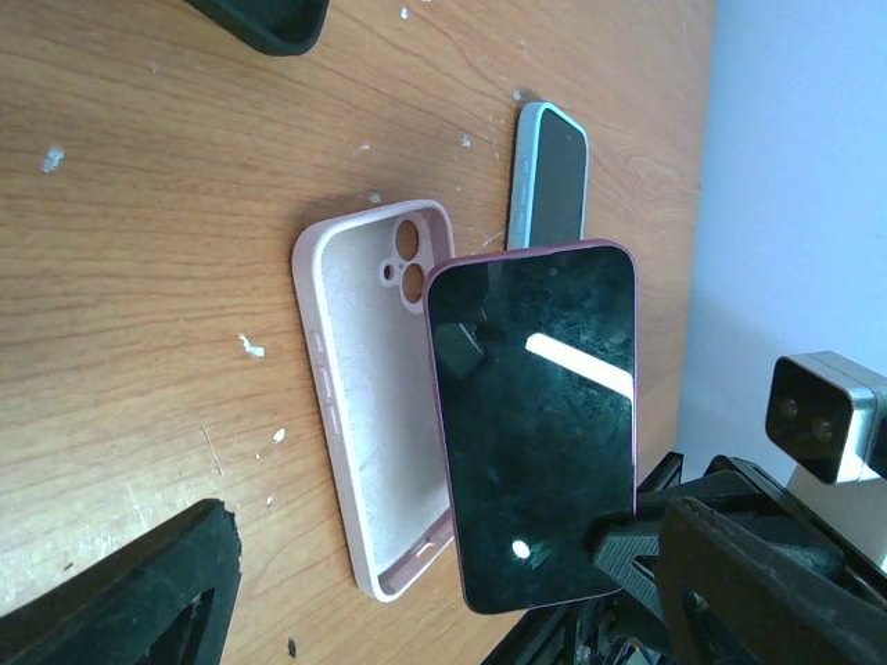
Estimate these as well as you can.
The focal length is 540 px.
> In this wrist-camera shot, is the phone seen at (531, 326) to the right or the left of the case seen at (365, 331)?
right
> Quick check: is the phone seen at (531, 326) more than 4 centimeters wide? (yes/no)
yes
